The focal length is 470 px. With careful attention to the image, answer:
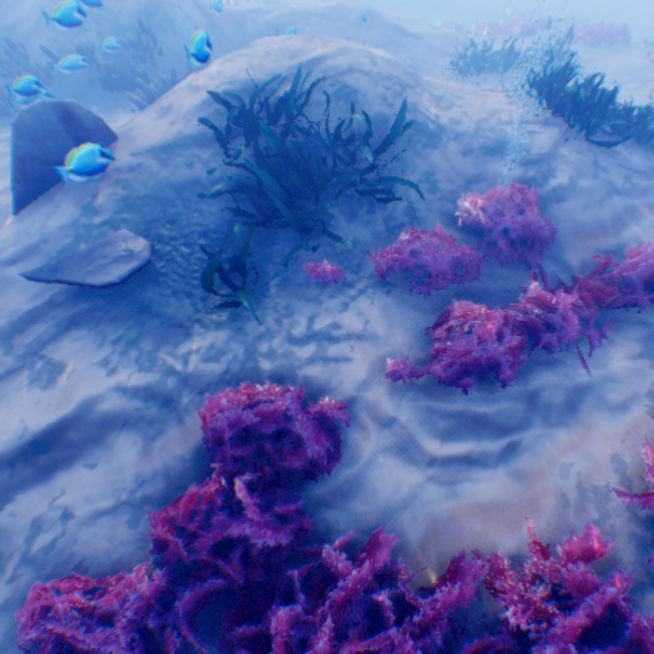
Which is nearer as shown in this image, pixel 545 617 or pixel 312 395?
pixel 545 617

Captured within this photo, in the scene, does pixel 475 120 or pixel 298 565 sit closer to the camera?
pixel 298 565

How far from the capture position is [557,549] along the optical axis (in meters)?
3.67

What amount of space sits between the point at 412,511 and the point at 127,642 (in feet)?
7.94

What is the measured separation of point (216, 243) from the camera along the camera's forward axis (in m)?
6.40

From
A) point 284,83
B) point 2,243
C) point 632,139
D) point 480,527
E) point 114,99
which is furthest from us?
point 114,99

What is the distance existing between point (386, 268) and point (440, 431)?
223 cm

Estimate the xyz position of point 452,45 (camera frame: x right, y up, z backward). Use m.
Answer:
(4.38, 9.75, -15.83)

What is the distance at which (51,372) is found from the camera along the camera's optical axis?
18.3 feet

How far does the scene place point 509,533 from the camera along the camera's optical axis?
4.01m

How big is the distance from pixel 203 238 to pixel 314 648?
482cm

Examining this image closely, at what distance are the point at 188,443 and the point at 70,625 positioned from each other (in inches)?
63.9

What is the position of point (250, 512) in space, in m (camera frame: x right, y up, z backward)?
(-0.60, -1.51, -3.98)

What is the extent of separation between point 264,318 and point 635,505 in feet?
13.6

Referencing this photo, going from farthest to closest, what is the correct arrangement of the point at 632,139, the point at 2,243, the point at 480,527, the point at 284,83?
the point at 632,139
the point at 284,83
the point at 2,243
the point at 480,527

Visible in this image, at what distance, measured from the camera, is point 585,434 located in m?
4.45

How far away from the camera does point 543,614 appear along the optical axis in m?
3.52

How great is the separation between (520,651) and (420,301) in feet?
11.9

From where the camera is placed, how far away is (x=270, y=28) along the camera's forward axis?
48.3 ft

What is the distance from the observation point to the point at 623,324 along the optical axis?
5340 mm

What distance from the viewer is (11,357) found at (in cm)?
580

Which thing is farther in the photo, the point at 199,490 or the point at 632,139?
the point at 632,139

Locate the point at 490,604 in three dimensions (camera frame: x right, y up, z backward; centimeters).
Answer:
(135, -227, -377)
